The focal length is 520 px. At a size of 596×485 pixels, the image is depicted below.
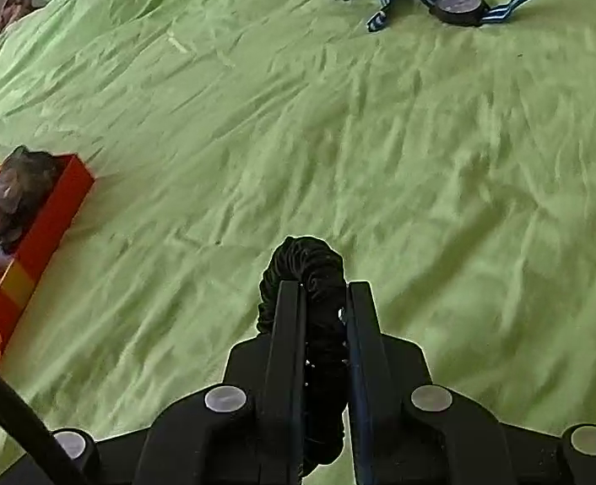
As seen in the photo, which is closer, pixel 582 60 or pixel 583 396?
pixel 583 396

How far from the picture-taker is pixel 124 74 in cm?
51.7

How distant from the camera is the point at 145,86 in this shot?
0.48 m

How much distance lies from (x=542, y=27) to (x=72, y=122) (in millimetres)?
447

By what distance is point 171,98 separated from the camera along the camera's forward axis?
44.0 cm

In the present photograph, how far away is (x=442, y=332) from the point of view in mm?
217

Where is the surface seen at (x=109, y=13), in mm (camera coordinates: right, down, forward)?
(-255, -294, 607)

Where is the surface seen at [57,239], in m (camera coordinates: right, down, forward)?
(-0.187, 0.003, 0.374)

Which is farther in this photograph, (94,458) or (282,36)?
(282,36)

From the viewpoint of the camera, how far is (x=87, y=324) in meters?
0.30

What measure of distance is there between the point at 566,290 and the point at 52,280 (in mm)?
327

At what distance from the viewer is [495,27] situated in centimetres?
33.1

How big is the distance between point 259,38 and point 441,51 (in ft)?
0.58

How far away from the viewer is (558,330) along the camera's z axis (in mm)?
192

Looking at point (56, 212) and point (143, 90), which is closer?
point (56, 212)

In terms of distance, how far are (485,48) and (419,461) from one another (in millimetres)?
316

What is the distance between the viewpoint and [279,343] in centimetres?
9.8

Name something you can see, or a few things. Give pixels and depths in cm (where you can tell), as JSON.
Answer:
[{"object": "red tray", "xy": [64, 209], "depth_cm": 38.3}, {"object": "blue striped strap", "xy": [457, 6], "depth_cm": 35.3}, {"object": "black bead bracelet", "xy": [305, 259]}]
